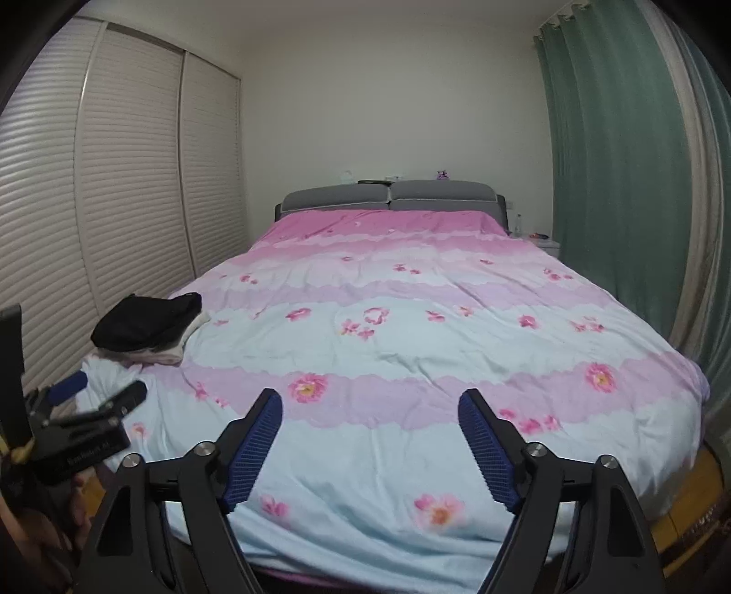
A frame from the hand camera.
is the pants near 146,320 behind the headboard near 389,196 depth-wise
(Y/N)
N
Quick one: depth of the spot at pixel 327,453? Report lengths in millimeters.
354 mm
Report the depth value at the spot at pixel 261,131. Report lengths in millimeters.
2145 mm
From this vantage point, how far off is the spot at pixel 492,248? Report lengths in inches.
46 in
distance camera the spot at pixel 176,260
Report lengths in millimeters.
1548 mm
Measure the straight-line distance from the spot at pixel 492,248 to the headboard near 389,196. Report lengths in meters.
1.23 m
